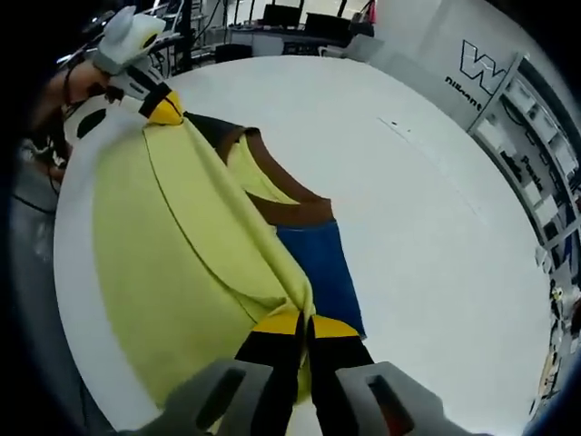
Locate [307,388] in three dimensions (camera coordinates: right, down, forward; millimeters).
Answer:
(4, 105, 92)

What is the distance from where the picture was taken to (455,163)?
293 millimetres

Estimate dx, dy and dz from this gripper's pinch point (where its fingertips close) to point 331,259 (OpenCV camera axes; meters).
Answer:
(0.011, -0.032, 0.010)

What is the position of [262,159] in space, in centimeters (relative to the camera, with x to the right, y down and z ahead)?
(-3.9, -6.7, 18.0)

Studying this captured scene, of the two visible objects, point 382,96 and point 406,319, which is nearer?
point 406,319

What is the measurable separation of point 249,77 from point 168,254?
38.1cm

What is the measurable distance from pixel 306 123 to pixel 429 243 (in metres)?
0.211

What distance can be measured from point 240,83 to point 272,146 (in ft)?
0.747

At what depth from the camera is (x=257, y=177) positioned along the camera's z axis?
0.164 metres

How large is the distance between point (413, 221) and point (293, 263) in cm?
14.1

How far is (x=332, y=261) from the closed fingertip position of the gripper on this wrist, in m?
0.034

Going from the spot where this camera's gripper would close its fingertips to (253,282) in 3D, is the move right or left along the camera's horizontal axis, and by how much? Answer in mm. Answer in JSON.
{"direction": "left", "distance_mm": 43}

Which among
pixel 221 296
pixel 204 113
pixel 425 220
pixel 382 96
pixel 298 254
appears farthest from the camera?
pixel 382 96

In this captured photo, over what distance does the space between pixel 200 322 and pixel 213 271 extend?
37 mm

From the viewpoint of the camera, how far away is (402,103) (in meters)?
0.400

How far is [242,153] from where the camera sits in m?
0.179

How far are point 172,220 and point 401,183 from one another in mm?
244

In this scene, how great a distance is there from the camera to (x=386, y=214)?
0.178 meters

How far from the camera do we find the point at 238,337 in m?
0.104

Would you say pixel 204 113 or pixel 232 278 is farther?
pixel 204 113

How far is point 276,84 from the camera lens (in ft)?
0.955

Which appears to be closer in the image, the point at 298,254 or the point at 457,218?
the point at 298,254

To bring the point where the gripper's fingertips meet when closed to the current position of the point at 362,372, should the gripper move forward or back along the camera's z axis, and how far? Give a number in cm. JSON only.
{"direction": "back", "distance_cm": 7.5}

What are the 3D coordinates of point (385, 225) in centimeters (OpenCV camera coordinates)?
(8.0, -0.1, 17.1)

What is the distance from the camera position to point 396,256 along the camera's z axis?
15.7cm

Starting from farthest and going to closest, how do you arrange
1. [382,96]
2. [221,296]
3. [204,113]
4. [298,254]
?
[382,96] → [204,113] → [298,254] → [221,296]

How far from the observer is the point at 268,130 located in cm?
20.9
